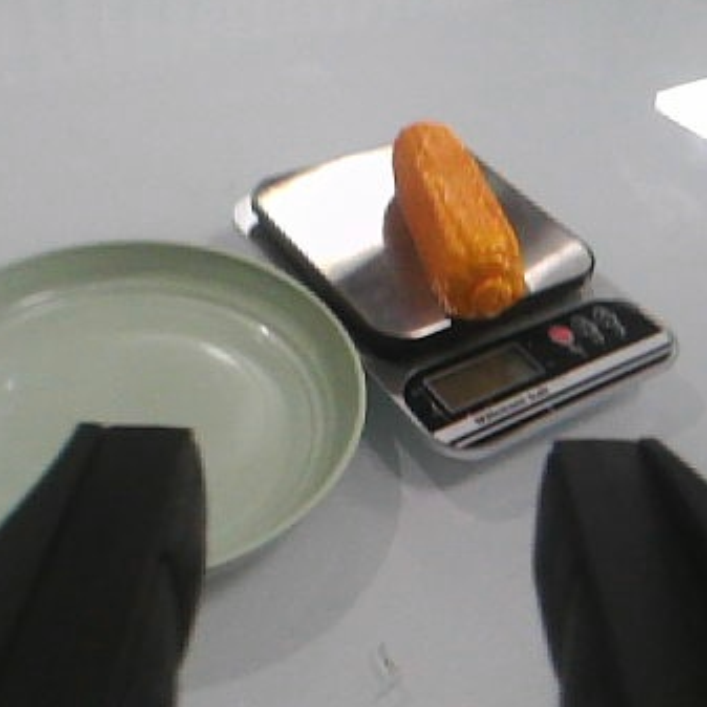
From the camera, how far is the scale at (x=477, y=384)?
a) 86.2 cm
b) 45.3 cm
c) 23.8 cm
b
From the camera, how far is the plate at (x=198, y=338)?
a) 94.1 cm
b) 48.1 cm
b
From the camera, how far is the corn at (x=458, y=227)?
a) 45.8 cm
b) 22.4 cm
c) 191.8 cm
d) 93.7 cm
a
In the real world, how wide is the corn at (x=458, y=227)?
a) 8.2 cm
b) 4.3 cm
b
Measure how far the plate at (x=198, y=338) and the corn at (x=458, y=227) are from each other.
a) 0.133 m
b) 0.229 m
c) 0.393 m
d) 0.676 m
a
